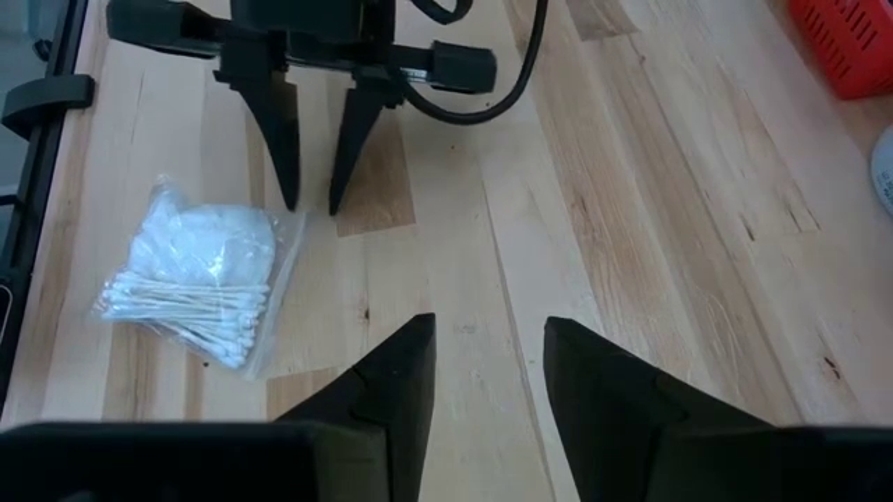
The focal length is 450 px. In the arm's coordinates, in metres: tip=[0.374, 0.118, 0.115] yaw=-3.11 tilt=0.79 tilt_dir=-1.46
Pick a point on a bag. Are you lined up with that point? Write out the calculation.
Bag: at (221, 261)
Where the gripper would land if lowered vertically: (489, 396)
Gap right in the picture ≈ -0.140 m
Gap up in the picture ≈ 0.067 m
Picture right, in the arm's axes = (cos(yaw), sin(yaw)) = (cos(-3.11), sin(-3.11)) = (-1.000, -0.032)
Picture up, in the arm's axes = (-sin(yaw), cos(yaw)) = (0.032, -1.000)
Move = gap right * picture right + gap up * picture up = -0.140 * (-1.000, -0.032) + 0.067 * (0.032, -1.000) = (0.142, -0.063) m
Target = tip + move = (0.374, 0.118) + (0.142, -0.063) = (0.516, 0.055) m
Distance to move = sqrt(0.142^2 + (-0.063)^2) = 0.155 m
Lined up (within 0.02 m)? 0.155 >= 0.02, so no
